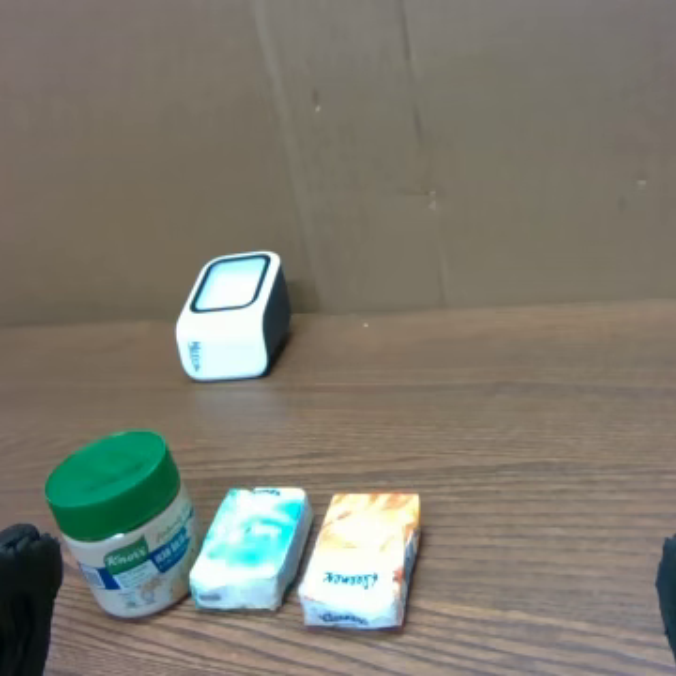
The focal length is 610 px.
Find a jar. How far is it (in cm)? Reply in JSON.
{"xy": [119, 500], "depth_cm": 30.6}
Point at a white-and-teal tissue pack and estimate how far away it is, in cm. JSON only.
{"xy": [245, 571], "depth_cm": 32.3}
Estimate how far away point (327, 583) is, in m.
0.304
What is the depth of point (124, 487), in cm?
31.0
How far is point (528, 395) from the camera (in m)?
0.473
